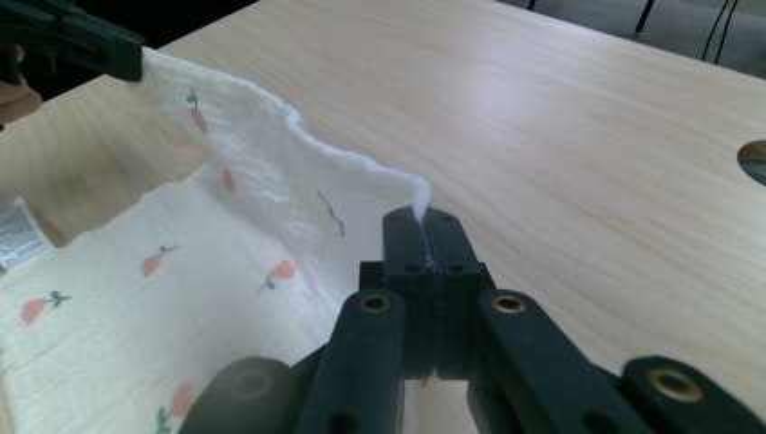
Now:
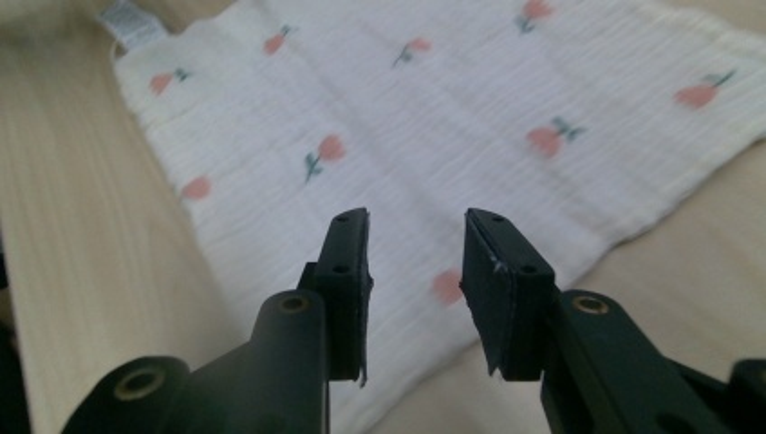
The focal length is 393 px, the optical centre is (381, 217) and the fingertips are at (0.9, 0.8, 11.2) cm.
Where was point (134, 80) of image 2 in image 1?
[6, 309]
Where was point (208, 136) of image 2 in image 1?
[68, 380]
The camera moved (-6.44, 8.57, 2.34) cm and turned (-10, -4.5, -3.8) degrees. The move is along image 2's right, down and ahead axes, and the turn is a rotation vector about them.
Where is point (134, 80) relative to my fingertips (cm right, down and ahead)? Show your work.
Match in image 1: (6, 309)
Lens distortion: small
Corrected for the turn = (6, 309) rotated by (10, 4.5, 3.8) degrees = (65, 213)
Shift in y = 213 - 80 = 133 px
Pixels from centre = 213 - 217 = -4 px
Depth = (focal length × move down - pixels from centre × move ahead) / shift = (393 × 8.57 - (-4) × 2.34) / 133 = (3368.01 - (-9.36)) / 133 = 3377.37 / 133 = 25.4 cm
Right of the camera ≈ -16.1 cm
Down from the camera ≈ -9.0 cm
From the fingertips = (right, down, depth) - fingertips = (-16.1, -9.0, 25.4) - (0.9, 0.8, 11.2) = (-17.0, -9.8, 14.2) cm
If I closed now, would that point be between the fingertips? no
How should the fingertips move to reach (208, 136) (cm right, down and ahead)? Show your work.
Match in image 1: (68, 380)
Lens distortion: small
Corrected for the turn = (68, 380) rotated by (10, 4.5, 3.8) degrees = (122, 280)
Shift in y = 280 - 136 = 144 px
Pixels from centre = 280 - 217 = 63 px
Depth = (focal length × move down - pixels from centre × move ahead) / shift = (393 × 8.57 - 63 × 2.34) / 144 = (3368.01 - 147.42) / 144 = 3220.59 / 144 = 22.4 cm
Right of the camera = (x - centre x) × depth / focal length = (208 - 381) × 22.4 / 393 = -9.9 cm
Down from the camera = (y - centre y) × depth / focal length = (136 - 217) × 22.4 / 393 = -4.6 cm
From the fingertips = (right, down, depth) - fingertips = (-9.9, -4.6, 22.4) - (0.9, 0.8, 11.2) = (-10.8, -5.4, 11.2) cm
If I closed now, would that point be between the fingertips? no
